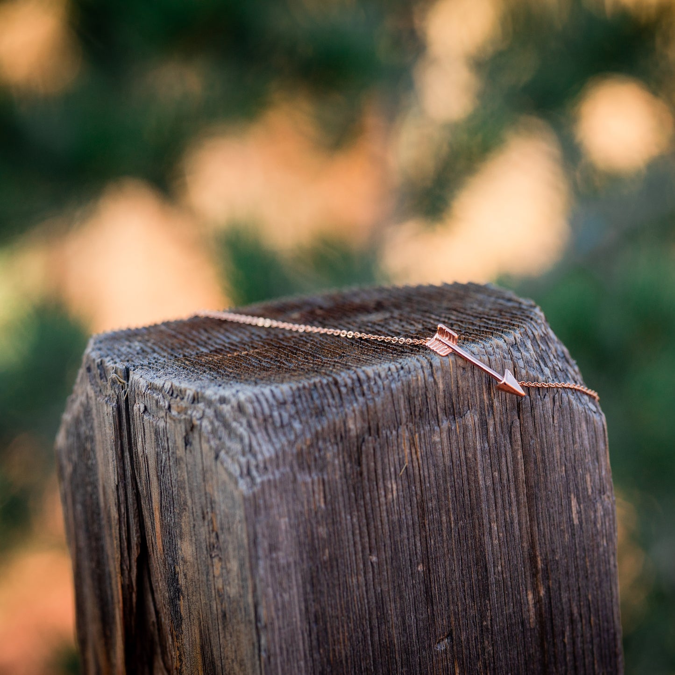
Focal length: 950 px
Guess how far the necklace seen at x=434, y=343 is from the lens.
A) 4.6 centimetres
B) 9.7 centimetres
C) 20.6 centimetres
C
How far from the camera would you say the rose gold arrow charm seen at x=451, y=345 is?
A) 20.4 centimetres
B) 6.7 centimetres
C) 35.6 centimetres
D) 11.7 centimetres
A
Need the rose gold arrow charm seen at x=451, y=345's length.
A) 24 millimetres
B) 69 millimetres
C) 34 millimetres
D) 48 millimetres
A
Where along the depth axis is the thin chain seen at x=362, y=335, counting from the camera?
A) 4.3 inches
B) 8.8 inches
B
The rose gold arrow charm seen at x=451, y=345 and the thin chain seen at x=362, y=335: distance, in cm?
2.7 centimetres.
